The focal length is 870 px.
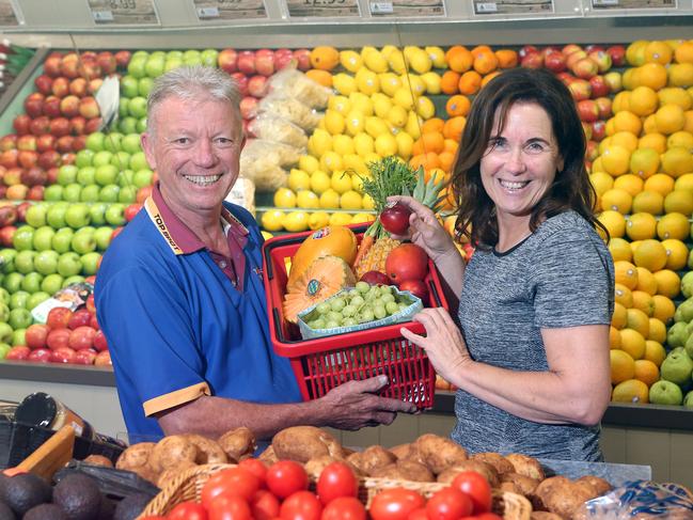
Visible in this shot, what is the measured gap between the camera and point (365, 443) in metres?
4.17

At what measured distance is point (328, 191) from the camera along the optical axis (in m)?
4.65

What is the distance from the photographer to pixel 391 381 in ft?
8.30

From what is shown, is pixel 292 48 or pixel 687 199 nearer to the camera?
pixel 687 199

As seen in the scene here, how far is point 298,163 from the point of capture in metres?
4.80

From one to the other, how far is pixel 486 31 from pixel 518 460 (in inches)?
122

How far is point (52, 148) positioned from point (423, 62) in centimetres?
223

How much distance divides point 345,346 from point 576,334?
2.07ft

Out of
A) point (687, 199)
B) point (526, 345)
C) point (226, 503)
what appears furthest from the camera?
point (687, 199)

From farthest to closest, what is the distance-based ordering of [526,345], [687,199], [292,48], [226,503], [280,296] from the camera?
[292,48], [687,199], [280,296], [526,345], [226,503]

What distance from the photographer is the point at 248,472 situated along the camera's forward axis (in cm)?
164

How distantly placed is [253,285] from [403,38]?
7.75 feet

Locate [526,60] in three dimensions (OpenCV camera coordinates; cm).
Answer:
(95, -105, 456)

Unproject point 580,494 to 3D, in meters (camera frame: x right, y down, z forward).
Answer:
(0.49, 0.49, 1.83)

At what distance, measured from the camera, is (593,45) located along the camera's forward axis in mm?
4539

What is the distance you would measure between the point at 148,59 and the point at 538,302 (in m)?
3.53

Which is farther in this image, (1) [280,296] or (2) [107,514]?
(1) [280,296]

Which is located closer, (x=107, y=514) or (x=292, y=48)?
(x=107, y=514)

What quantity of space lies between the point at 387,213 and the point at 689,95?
2.29m

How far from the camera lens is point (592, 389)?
213cm

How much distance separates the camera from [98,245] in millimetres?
4941

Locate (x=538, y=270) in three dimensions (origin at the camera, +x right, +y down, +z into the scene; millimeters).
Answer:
(496, 28, 2246)

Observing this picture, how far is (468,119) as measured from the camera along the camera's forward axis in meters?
2.46
